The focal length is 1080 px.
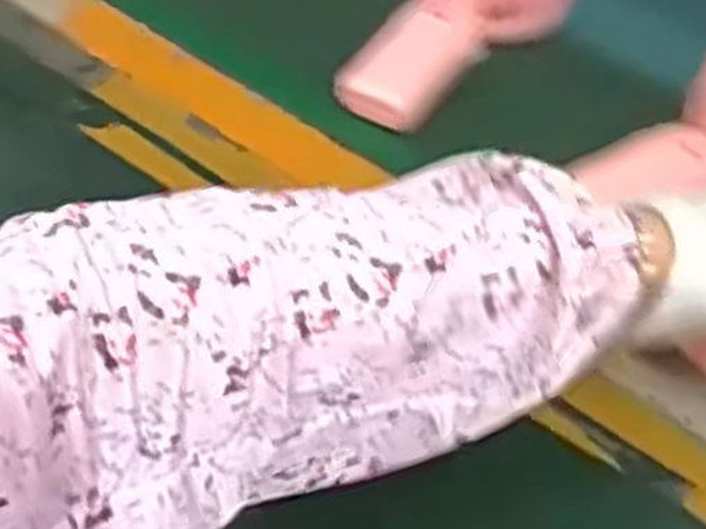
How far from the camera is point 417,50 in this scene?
62.8cm

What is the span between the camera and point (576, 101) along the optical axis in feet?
2.34

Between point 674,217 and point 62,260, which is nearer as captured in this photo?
point 62,260

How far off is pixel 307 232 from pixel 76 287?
0.09 m

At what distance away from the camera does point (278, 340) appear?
1.196 ft

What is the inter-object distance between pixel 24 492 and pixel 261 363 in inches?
3.50

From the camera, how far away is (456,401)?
423mm

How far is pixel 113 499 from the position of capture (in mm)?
357

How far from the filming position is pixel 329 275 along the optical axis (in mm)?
372

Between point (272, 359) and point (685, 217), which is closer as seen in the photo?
point (272, 359)

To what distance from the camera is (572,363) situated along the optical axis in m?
0.42

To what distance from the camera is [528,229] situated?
0.41m

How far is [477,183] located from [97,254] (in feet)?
0.53

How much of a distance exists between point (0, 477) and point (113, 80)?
369 mm

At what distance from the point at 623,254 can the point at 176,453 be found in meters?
0.18

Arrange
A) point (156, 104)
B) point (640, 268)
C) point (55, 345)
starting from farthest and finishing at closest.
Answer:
point (156, 104) → point (640, 268) → point (55, 345)

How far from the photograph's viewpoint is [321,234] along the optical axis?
0.38 meters

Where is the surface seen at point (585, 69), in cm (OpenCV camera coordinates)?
(15.1, -12.8, 70.4)

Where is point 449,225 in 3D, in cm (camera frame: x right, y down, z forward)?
(3.4, -1.5, 39.5)

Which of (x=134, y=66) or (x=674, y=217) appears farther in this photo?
(x=134, y=66)

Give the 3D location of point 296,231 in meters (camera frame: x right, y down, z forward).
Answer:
(-0.020, -0.012, 0.374)

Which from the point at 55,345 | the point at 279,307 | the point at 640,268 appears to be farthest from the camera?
the point at 640,268

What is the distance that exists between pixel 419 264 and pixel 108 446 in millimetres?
122
